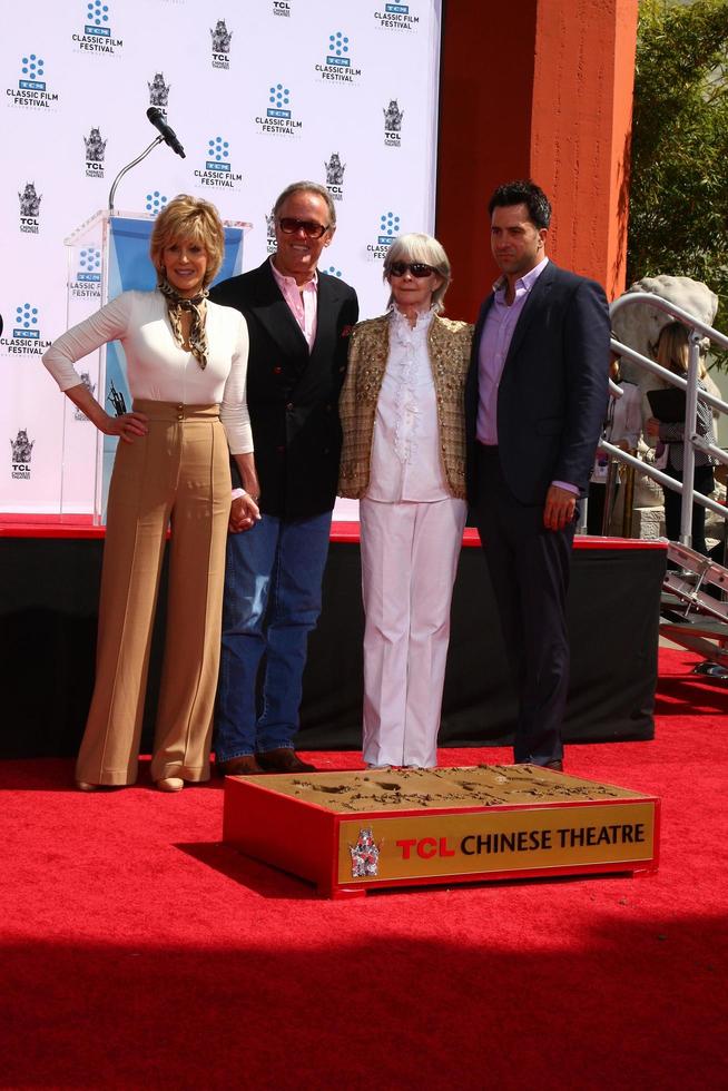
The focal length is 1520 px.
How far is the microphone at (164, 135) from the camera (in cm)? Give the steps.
Opposite edges: (151, 106), (183, 159)
Real size across the view: about 22.0 cm
Apparent size = sqrt((183 - 151)^2 + (159 - 106)^2) = 62 px
Depth = focal length * real size / apparent size = 1520 * 22.0 / 62 = 539.4 cm
